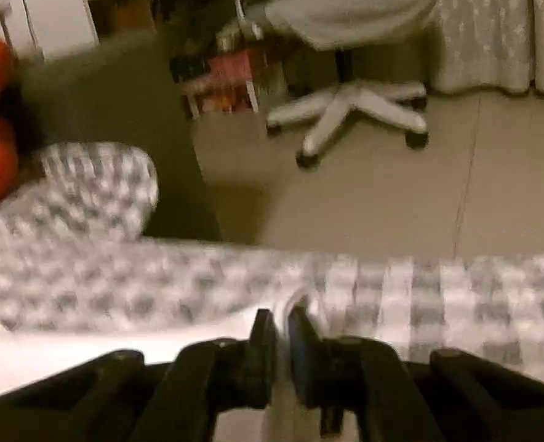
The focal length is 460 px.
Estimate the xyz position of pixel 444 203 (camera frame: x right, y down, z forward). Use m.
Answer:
(0.412, -0.041, 1.045)

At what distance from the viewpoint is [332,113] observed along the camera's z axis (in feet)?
4.571

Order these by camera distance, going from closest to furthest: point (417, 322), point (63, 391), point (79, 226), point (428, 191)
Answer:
point (63, 391)
point (417, 322)
point (79, 226)
point (428, 191)

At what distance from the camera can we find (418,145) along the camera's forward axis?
128.5 centimetres

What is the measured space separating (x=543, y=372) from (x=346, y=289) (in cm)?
12.4

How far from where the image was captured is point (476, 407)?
64 mm

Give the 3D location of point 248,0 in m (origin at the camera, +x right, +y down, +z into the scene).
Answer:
(-0.080, -0.730, 1.393)

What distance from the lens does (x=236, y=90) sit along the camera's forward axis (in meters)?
1.880

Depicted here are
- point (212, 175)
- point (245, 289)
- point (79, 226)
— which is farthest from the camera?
point (212, 175)

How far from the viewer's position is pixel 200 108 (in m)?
1.966

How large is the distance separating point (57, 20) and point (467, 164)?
47.36 inches

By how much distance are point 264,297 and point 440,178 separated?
0.984 metres

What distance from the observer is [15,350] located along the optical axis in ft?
0.793

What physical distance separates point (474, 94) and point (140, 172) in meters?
1.450

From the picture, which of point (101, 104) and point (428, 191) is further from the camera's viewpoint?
point (428, 191)

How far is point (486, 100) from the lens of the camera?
59.48 inches

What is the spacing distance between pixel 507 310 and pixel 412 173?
3.378ft

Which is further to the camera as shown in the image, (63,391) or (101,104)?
(101,104)

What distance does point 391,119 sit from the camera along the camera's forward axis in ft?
4.385

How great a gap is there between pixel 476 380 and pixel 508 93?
178.1cm

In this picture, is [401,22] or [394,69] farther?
[394,69]

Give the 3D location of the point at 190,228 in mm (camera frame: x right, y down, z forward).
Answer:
(-133, 12, 739)

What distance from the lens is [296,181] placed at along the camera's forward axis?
1.281 metres
